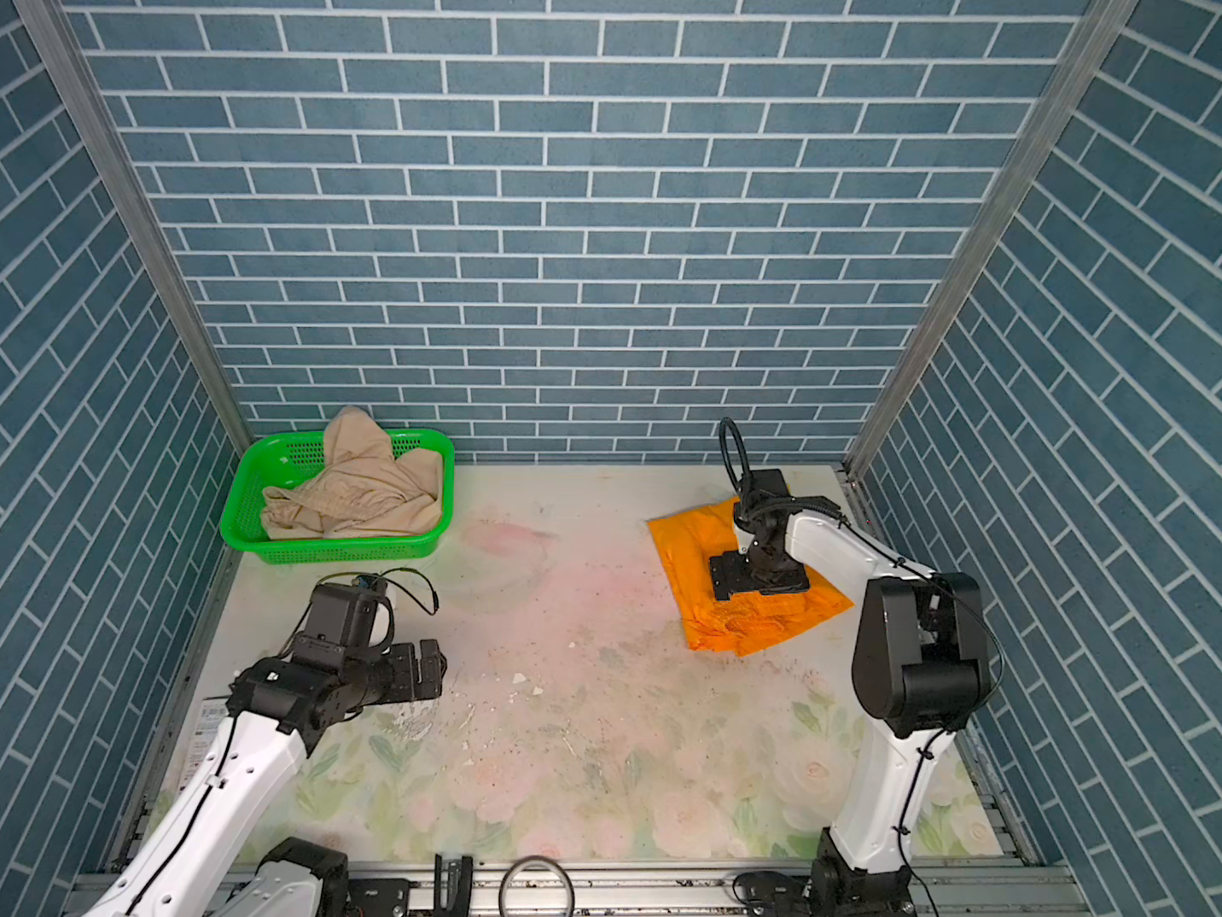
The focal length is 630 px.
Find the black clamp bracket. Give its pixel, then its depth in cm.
(455, 875), 76.2 cm
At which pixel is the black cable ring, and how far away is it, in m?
(530, 860), 0.782 m
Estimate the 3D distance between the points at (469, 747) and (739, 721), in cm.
39.2
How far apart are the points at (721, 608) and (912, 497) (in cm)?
43.2
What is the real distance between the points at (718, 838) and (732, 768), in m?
0.10
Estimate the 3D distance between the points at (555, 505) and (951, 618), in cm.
72.9
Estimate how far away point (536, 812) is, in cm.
83.2
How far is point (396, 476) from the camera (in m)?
1.16
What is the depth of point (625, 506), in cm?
119.6
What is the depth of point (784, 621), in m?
0.99
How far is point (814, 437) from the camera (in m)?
1.24
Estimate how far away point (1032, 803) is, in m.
0.84
